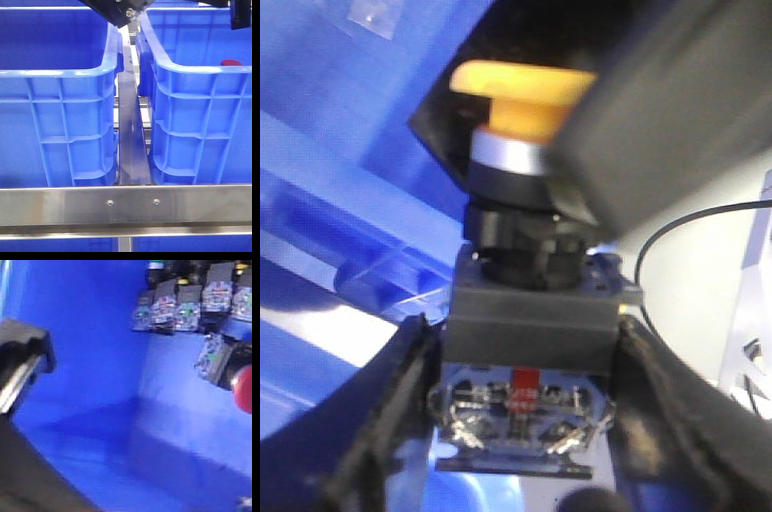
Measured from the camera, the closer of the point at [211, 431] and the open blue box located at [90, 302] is the point at [211, 431].
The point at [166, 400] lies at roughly 583 millimetres from the camera.
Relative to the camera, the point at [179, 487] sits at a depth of 534 millimetres.
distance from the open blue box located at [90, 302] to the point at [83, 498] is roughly 444 millimetres
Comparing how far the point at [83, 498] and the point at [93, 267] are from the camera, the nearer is the point at [83, 498].
